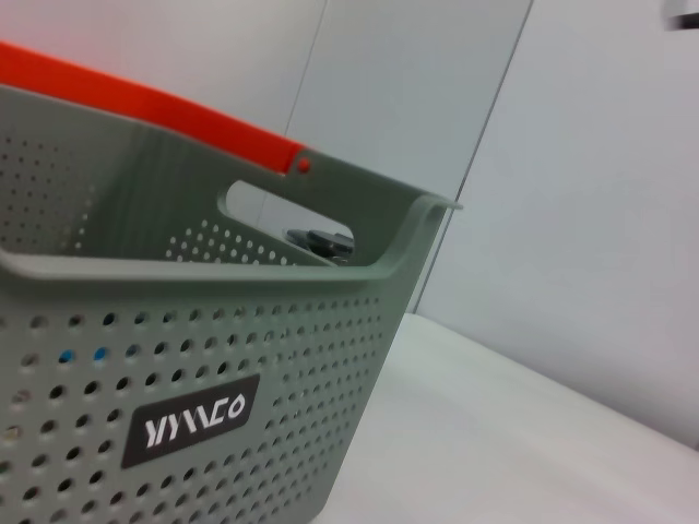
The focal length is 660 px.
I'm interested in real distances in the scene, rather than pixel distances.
From the spot at 221,377 to the spot at 419,484 it is 28 centimetres.
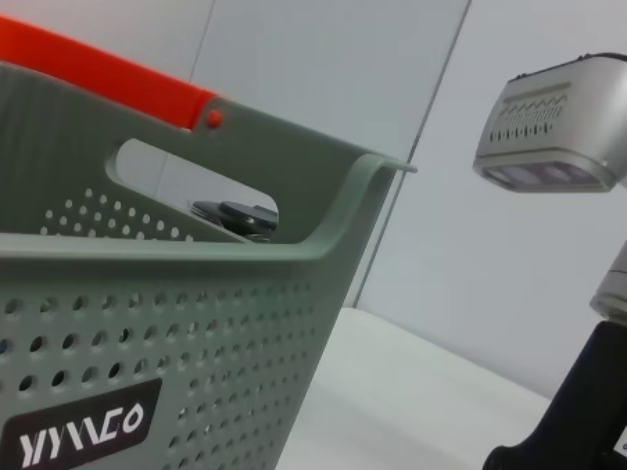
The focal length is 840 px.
From the spot at 450,237 to the spot at 88,386 it is 74 centimetres.
